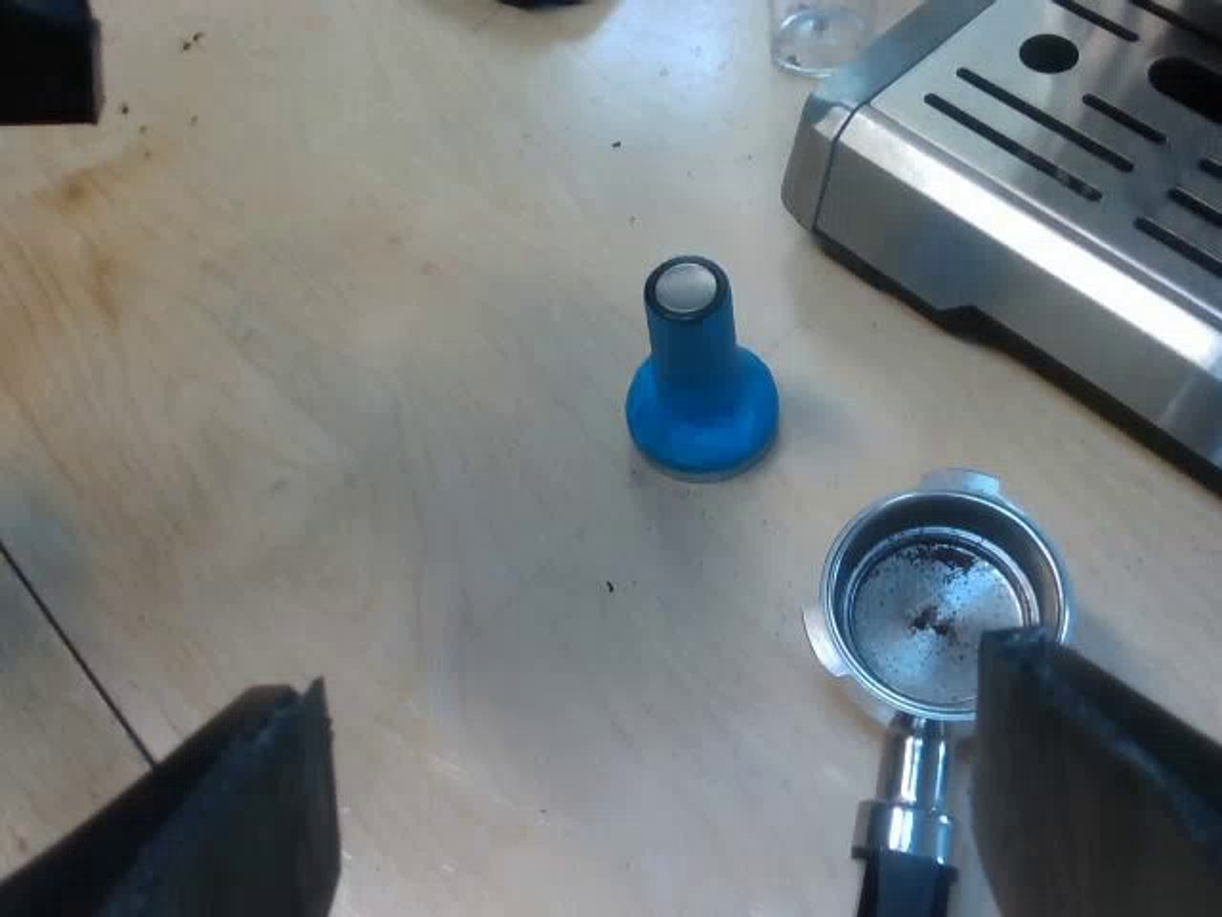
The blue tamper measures 4.3 centimeters across.
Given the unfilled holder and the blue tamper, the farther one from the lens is the blue tamper.
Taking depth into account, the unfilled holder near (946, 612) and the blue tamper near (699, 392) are 10.3 centimeters apart.
